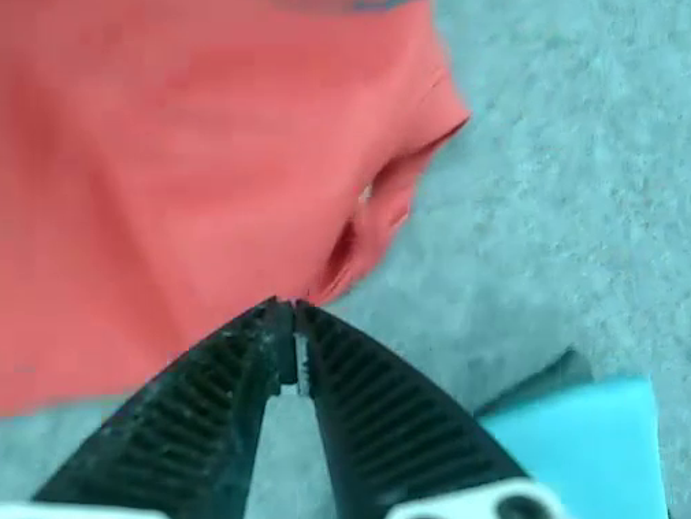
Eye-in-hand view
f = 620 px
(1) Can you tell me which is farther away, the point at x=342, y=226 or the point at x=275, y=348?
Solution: the point at x=342, y=226
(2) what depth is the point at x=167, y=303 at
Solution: 22.3 centimeters
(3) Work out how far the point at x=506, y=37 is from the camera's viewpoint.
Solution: 25.2 centimeters
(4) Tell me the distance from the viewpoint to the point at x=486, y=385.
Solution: 28.3 centimeters
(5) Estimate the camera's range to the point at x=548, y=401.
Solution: 26.4 centimeters
